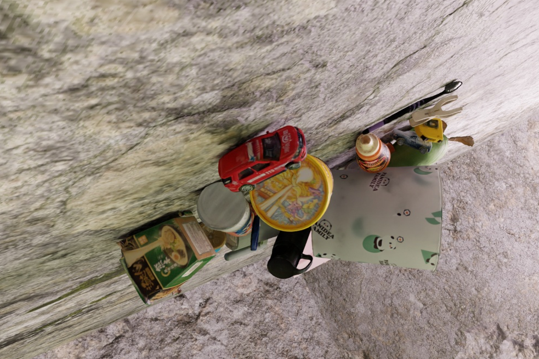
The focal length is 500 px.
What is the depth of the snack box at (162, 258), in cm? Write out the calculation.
Edge pixels: (128, 277), (206, 235)
Physical size ≈ 14.3 cm
Size in the image = √((206 − 128)² + (277 − 235)²) = 89 px
Distance = focal length × physical size ÷ size in the image = 500 × 14.3 ÷ 89 = 80.3 cm
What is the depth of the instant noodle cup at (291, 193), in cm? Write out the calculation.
Edge pixels: (259, 218), (332, 174)
Physical size ≈ 13.0 cm
Size in the image = √((332 − 259)² + (218 − 174)²) = 85 px
Distance = focal length × physical size ÷ size in the image = 500 × 13.0 ÷ 85 = 76.5 cm
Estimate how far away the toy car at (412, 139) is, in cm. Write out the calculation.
Edge pixels: (392, 132), (431, 147)
Physical size ≈ 8.5 cm
Size in the image = √((431 − 392)² + (147 − 132)²) = 42 px
Distance = focal length × physical size ÷ size in the image = 500 × 8.5 ÷ 42 = 101.2 cm
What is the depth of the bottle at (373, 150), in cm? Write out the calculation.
Edge pixels: (372, 133), (372, 173)
Physical size ≈ 7.4 cm
Size in the image = 173 − 133 = 40 px
Distance = focal length × physical size ÷ size in the image = 500 × 7.4 ÷ 40 = 92.5 cm
